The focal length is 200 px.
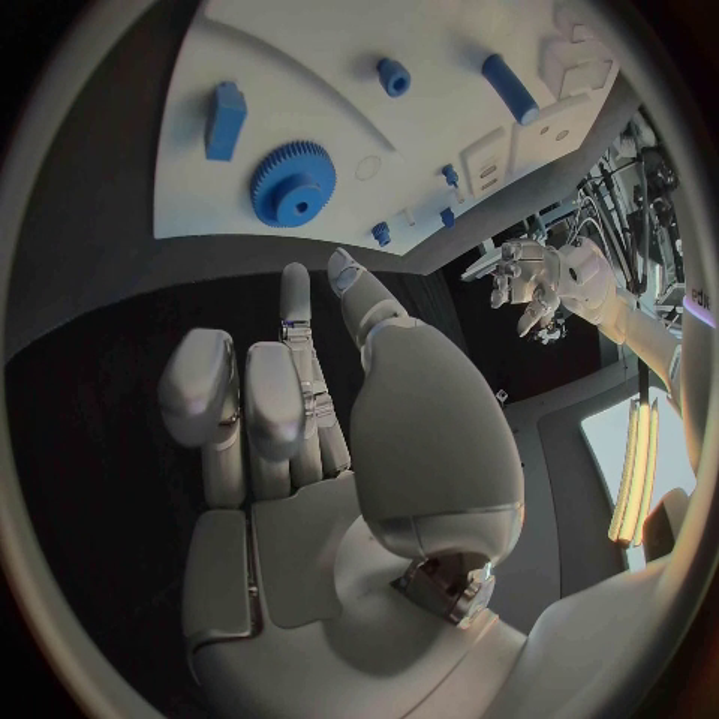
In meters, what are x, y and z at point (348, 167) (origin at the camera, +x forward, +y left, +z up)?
(0.127, 0.005, 0.117)

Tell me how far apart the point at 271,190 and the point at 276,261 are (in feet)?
0.37

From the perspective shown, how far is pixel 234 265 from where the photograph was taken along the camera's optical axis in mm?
173

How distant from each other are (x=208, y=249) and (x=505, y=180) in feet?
1.27

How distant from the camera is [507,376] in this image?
7.858 ft

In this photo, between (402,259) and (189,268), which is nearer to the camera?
(189,268)

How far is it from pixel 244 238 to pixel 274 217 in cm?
4.5

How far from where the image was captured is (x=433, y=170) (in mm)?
162

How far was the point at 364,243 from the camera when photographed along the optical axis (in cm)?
26.1

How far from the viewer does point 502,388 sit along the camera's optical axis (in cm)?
248.3

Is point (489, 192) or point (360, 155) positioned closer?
point (360, 155)

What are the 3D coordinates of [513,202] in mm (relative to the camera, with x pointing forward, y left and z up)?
(312, -350, 278)

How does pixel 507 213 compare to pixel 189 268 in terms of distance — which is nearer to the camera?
pixel 189 268

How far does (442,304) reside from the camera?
201.4 centimetres

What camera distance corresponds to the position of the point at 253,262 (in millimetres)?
188

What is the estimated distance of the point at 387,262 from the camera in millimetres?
401

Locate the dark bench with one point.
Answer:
(107,376)
